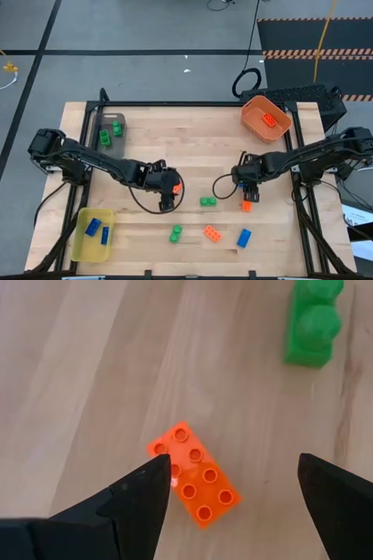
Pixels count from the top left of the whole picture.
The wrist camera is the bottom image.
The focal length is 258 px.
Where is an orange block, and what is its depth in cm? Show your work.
Location: (193, 474)
Opposite edges: (163, 434), (222, 514)
Span in pixels = sqrt((222 - 163)^2 + (514 - 434)^2) = 99 px
Real span: about 6.1 cm
Depth = focal length * real span / span in pixels = 258 * 6.1 / 99 = 15.9 cm
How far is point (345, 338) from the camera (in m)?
0.203
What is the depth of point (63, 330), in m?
0.202
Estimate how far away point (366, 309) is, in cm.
20.9
